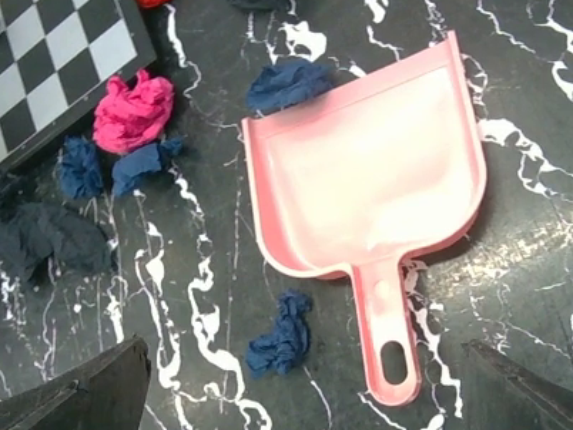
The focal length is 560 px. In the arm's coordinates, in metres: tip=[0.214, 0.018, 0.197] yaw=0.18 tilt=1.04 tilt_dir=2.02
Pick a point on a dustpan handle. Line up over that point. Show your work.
Dustpan handle: pixel (385, 328)
Where the gripper would land: (438, 349)
Gap right in the image ≈ -0.022 m
Gap up in the image ≈ 0.011 m
Image right, in the arm's axes = (cos(yaw), sin(yaw)) = (cos(0.18), sin(0.18)) = (0.984, 0.179)
Image up, in the arm's axes = (-sin(yaw), cos(yaw)) = (-0.179, 0.984)
Move = gap right * image right + gap up * image up = -0.022 * (0.984, 0.179) + 0.011 * (-0.179, 0.984) = (-0.024, 0.007) m
New position = tip + move = (0.214, 0.018) + (-0.024, 0.007) = (0.190, 0.025) m
Length of the move = sqrt((-0.024)^2 + 0.007^2) = 0.025 m
Lined up before the move (within 0.02 m)? 0.025 >= 0.02, so no
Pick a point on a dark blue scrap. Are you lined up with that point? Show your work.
Dark blue scrap: pixel (278, 352)
Where the gripper would land: (438, 349)
Gap right in the image ≈ -0.091 m
Gap up in the image ≈ -0.003 m
Image right, in the arm's axes = (cos(yaw), sin(yaw)) = (cos(0.18), sin(0.18)) = (0.984, 0.179)
Image up, in the arm's axes = (-sin(yaw), cos(yaw)) = (-0.179, 0.984)
Move = gap right * image right + gap up * image up = -0.091 * (0.984, 0.179) + (-0.003) * (-0.179, 0.984) = (-0.089, -0.019) m
New position = tip + move = (0.214, 0.018) + (-0.089, -0.019) = (0.125, -0.001) m
Length of the move = sqrt((-0.089)^2 + (-0.019)^2) = 0.091 m
Lined up (within 0.02 m)? 0.091 >= 0.02, so no
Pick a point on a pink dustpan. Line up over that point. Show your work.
Pink dustpan: pixel (367, 174)
Where the gripper would land: (438, 349)
Gap right in the image ≈ -0.041 m
Gap up in the image ≈ 0.107 m
Image right, in the arm's axes = (cos(yaw), sin(yaw)) = (cos(0.18), sin(0.18)) = (0.984, 0.179)
Image up, in the arm's axes = (-sin(yaw), cos(yaw)) = (-0.179, 0.984)
Move = gap right * image right + gap up * image up = -0.041 * (0.984, 0.179) + 0.107 * (-0.179, 0.984) = (-0.059, 0.098) m
New position = tip + move = (0.214, 0.018) + (-0.059, 0.098) = (0.155, 0.116) m
Length of the move = sqrt((-0.059)^2 + 0.098^2) = 0.114 m
Lined up before the move (within 0.02 m)? 0.114 >= 0.02, so no
